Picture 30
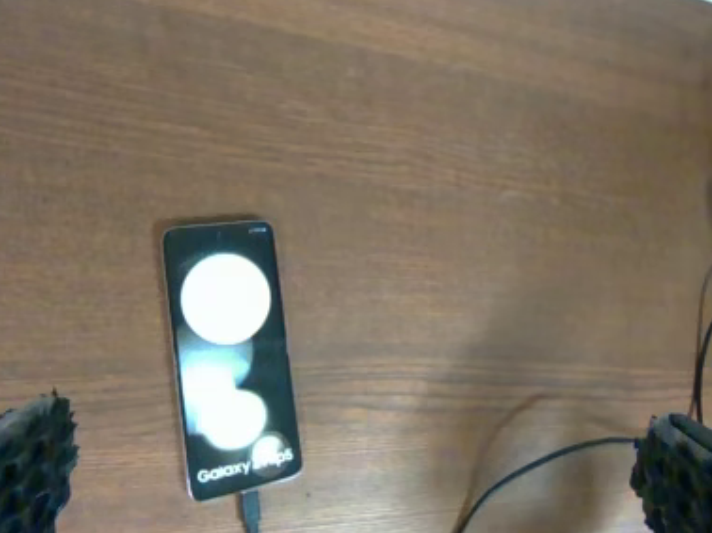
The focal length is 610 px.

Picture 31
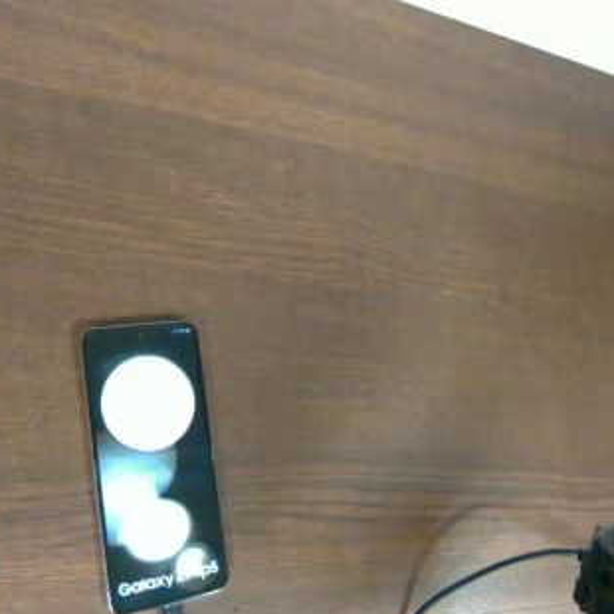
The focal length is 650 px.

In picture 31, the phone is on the left.
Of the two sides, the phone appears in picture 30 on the left.
